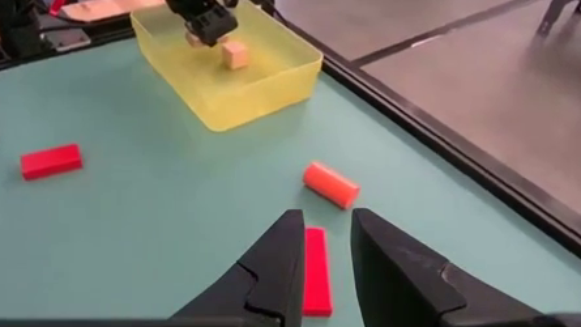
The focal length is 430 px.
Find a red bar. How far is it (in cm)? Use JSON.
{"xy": [315, 274], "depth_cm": 40.7}
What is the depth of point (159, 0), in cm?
81.0
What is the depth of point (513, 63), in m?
2.590
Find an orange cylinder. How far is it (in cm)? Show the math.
Position in the image: (332, 183)
Endpoints: (306, 170), (355, 200)
Span in the image = sqrt((355 - 306)^2 + (200 - 170)^2) = 57 px
True span: about 6.6 cm
Distance = focal length * true span / span in the image = 430 * 6.6 / 57 = 49.8 cm
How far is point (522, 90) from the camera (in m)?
2.380
